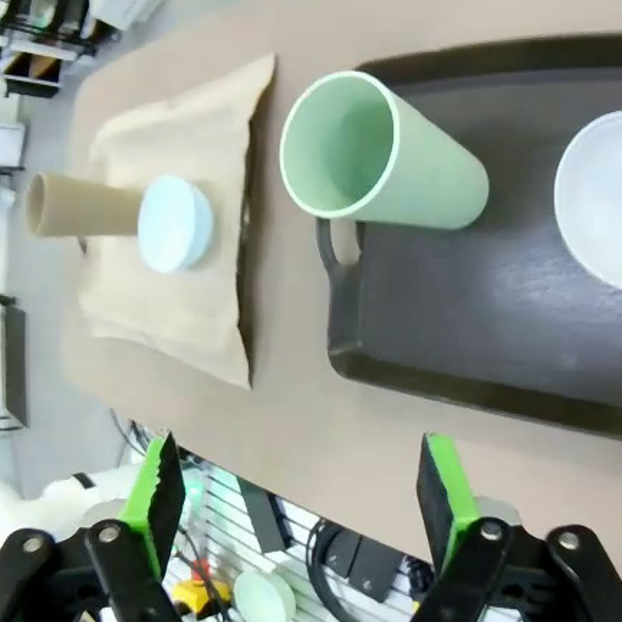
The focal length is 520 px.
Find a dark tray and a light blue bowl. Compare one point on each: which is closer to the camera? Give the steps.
Dark tray: pixel (481, 315), depth ≈ 40.1 cm
Light blue bowl: pixel (175, 214), depth ≈ 58.5 cm
Depths: 40.1 < 58.5
Closer to the camera: dark tray
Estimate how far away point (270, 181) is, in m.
0.559
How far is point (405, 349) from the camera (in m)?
0.450
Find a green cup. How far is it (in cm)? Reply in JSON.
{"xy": [361, 154], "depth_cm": 36.0}
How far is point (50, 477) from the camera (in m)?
3.398
